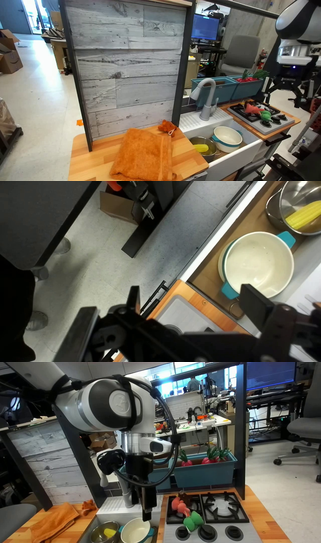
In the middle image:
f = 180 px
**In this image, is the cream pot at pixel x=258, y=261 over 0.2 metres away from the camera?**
yes

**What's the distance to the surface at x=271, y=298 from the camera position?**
35.1 centimetres, roughly.

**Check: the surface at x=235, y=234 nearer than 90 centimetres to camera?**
yes

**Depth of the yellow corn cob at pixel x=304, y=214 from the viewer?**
Roughly 35.6 centimetres from the viewpoint.

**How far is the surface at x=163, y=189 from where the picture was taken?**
It's about 63.5 centimetres away.

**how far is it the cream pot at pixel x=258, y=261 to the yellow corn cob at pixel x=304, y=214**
Close to 11.9 centimetres.

